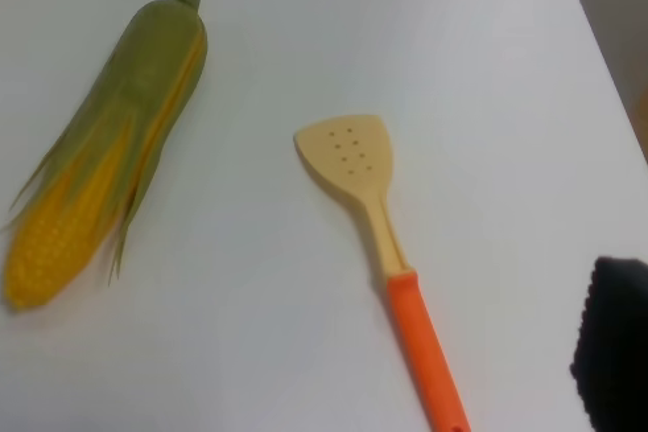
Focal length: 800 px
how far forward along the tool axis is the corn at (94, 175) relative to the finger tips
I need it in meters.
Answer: 0.249 meters
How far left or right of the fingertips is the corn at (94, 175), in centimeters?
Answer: 6.6 centimeters left
